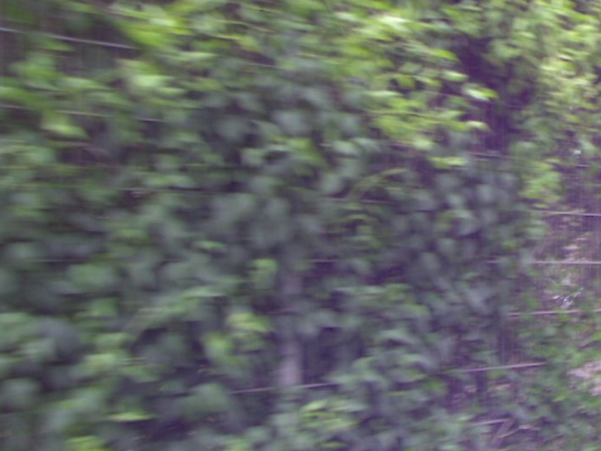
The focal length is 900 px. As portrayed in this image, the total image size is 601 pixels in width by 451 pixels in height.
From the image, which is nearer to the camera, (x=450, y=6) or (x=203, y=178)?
(x=203, y=178)

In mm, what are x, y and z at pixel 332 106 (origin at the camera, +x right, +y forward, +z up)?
(105, 2811, 351)

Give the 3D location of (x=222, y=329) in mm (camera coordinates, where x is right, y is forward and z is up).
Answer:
(-211, 2688, -289)

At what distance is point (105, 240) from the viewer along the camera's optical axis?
2732 millimetres

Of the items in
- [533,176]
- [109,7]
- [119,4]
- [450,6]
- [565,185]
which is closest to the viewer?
[109,7]

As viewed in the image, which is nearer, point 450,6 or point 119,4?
point 119,4

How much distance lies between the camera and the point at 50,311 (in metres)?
2.64

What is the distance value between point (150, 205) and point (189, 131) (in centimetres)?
25

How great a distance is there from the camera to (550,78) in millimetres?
3260

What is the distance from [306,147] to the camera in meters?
3.11

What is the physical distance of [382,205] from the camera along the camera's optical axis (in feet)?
10.5

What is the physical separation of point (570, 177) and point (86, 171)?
200cm

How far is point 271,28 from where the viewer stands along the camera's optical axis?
281 centimetres

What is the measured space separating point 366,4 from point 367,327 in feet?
3.46

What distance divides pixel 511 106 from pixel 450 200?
0.45 m

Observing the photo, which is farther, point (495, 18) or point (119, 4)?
point (495, 18)

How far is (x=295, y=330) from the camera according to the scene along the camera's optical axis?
300cm

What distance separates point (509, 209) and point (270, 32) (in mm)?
1220

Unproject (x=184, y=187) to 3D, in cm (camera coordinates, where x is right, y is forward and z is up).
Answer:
(-33, 287, 11)

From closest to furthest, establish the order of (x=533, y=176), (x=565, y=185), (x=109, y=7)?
(x=109, y=7) < (x=533, y=176) < (x=565, y=185)

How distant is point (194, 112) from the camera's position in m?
2.79

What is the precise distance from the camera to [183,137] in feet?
9.21

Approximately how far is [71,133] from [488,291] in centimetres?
153
